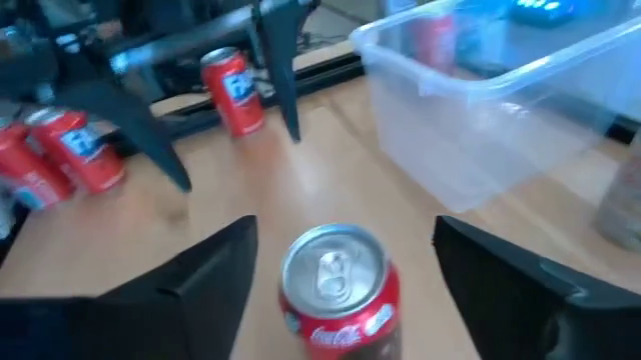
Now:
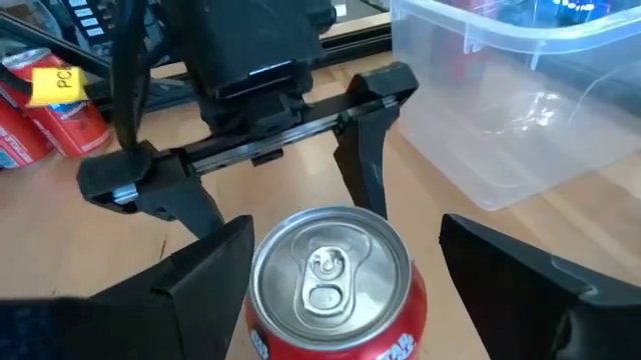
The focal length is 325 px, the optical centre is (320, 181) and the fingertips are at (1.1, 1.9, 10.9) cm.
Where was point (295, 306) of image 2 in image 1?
[313, 292]
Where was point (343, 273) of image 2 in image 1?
[344, 269]
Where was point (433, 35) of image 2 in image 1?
[397, 78]
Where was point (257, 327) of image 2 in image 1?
[290, 309]
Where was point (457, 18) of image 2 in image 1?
[413, 70]
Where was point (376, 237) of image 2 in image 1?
[363, 243]
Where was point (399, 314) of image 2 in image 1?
[380, 291]
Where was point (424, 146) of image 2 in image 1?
[401, 161]
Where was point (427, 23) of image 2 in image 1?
[391, 70]
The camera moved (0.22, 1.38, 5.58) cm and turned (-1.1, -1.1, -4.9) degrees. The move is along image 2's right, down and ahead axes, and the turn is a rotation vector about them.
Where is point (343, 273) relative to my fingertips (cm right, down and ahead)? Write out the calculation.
Same point in image 1: (344, 269)
Lens distortion: small
With the camera's turn undone = (344, 269) rotated by (1.1, 1.1, 4.9) degrees = (343, 264)
Shift in y = 264 - 273 = -9 px, too small to triangulate
Depth by eye ~ 9.6 cm
Right of the camera = (x - centre x) * depth / focal length = (343 - 320) * 9.6 / 325 = 0.7 cm
Down from the camera = (y - centre y) * depth / focal length = (273 - 181) * 9.6 / 325 = 2.7 cm
From the fingertips = (right, down, depth) - fingertips = (0.7, 2.7, 9.6) - (1.1, 1.9, 10.9) = (-0.4, 0.8, -1.3) cm
Between the fingers? yes
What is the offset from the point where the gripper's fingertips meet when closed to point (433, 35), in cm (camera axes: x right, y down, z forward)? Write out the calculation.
Same point in image 1: (397, 78)
Lens distortion: small
With the camera's turn undone = (397, 78) rotated by (1.1, 1.1, 4.9) degrees = (413, 78)
Shift in y = 78 - 35 = 43 px
Pixels from centre = 78 - 181 = -103 px
Depth = (focal length * move down - pixels from centre * move ahead) / shift = (325 * 1.38 - (-103) * 5.58) / 43 = (448.5 - (-574.74)) / 43 = 1023.24 / 43 = 23.8 cm
Right of the camera = (x - centre x) * depth / focal length = (433 - 320) * 23.8 / 325 = 8.3 cm
Down from the camera = (y - centre y) * depth / focal length = (35 - 181) * 23.8 / 325 = -10.7 cm
From the fingertips = (right, down, depth) - fingertips = (8.3, -10.7, 23.8) - (1.1, 1.9, 10.9) = (7.2, -12.6, 12.9) cm
Between the fingers? no
